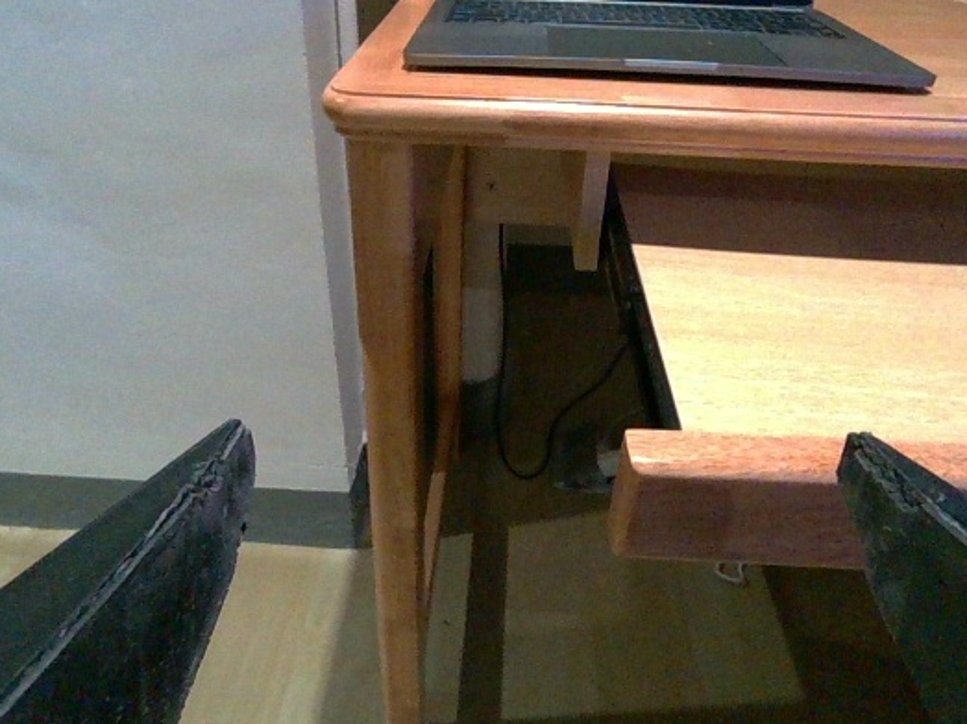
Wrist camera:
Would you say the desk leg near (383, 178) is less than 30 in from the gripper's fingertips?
Yes.
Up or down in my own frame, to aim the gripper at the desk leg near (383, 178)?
Down.
